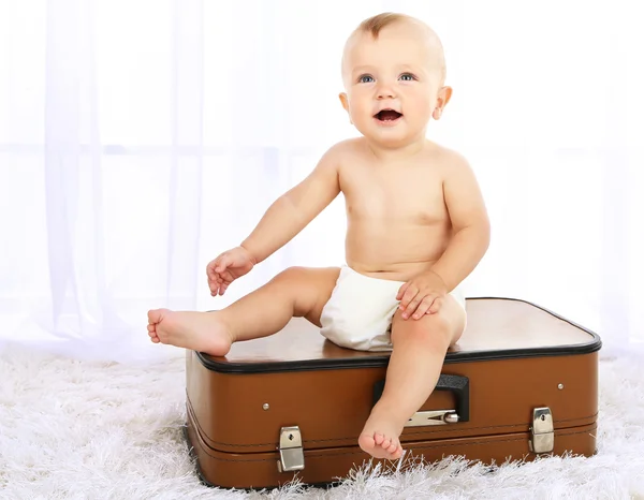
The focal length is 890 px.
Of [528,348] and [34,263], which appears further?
[34,263]

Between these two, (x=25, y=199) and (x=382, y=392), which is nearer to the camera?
(x=382, y=392)

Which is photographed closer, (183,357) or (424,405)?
(424,405)

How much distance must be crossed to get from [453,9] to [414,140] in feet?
2.54

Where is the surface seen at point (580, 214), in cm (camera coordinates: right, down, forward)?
(62, -9, 216)

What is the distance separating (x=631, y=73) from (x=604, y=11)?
16 cm

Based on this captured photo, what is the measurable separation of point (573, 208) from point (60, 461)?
4.56 ft

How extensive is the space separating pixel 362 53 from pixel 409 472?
1.93ft

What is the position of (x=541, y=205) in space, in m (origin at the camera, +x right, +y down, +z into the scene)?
(0.52, -0.11, 2.14)

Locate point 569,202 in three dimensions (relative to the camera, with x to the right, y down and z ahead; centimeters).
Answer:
(60, -12, 215)

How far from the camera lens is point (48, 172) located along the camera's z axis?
1.97 metres

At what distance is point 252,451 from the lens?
118 cm

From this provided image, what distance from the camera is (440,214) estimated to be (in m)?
1.32

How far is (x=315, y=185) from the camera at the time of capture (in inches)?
54.4

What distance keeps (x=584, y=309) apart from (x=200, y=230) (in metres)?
0.95

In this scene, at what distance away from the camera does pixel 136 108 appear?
6.57 feet

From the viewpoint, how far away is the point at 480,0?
6.58 feet

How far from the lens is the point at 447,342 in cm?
120

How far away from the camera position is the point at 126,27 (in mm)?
1963

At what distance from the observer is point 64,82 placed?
195cm

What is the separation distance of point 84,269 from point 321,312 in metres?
0.87
